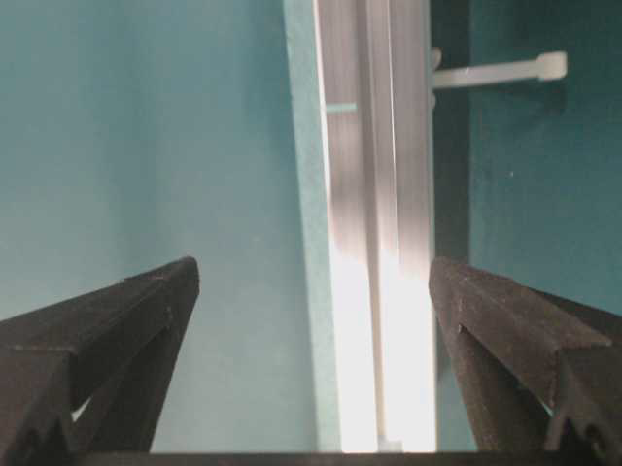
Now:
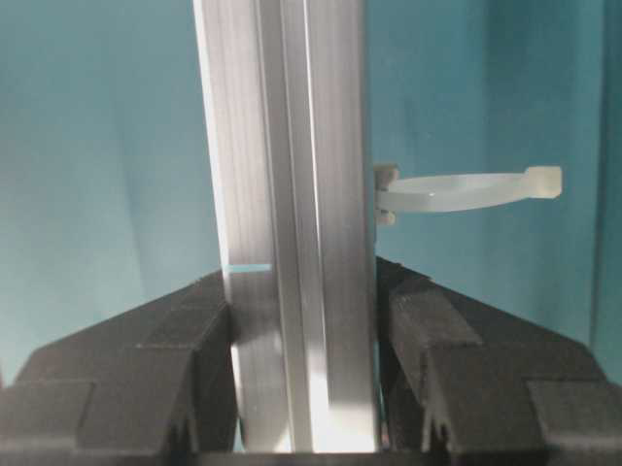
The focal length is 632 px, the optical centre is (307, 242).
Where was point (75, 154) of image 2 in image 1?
out of view
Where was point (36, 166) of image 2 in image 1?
out of view
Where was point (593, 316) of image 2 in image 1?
out of view
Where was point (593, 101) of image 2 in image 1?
out of view
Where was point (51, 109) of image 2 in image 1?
out of view
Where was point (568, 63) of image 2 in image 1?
out of view
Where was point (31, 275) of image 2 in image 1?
out of view
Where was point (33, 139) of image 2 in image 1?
out of view
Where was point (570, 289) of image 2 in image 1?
out of view
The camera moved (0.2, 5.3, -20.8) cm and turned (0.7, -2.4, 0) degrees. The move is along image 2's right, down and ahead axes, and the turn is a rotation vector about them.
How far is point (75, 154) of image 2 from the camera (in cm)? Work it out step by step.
Same point in image 1: out of view, so can't triangulate
Depth ≈ 42.9 cm
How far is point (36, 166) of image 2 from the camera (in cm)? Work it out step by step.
Same point in image 1: out of view, so can't triangulate
Depth ≈ 43.3 cm
